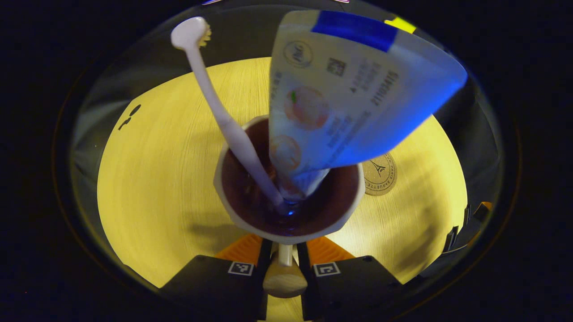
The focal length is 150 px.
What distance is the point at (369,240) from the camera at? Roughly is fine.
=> 6 inches
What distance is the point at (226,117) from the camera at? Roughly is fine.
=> 3 inches
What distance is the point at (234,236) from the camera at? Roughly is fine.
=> 5 inches
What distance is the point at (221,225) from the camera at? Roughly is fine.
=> 6 inches
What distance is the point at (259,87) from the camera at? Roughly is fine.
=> 9 inches
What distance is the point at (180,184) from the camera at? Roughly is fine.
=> 6 inches
